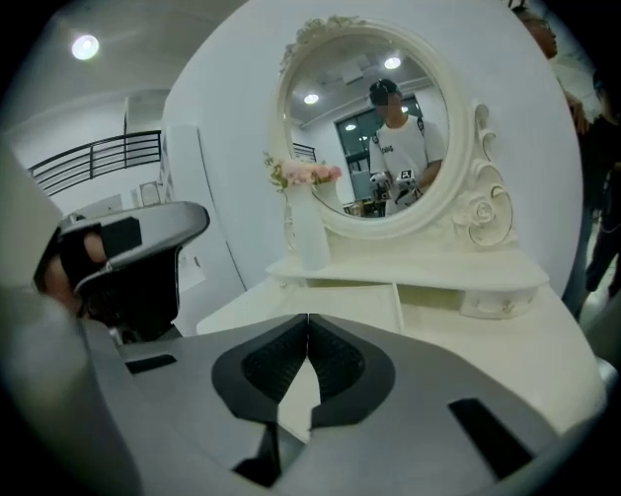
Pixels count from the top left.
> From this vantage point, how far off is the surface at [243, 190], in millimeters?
That's 652 millimeters.
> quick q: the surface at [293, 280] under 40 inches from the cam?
Yep
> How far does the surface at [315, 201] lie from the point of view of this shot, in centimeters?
About 39.3 centimeters.
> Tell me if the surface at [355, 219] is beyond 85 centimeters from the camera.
Nope
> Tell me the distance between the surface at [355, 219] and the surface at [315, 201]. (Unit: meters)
About 0.122 meters apart.
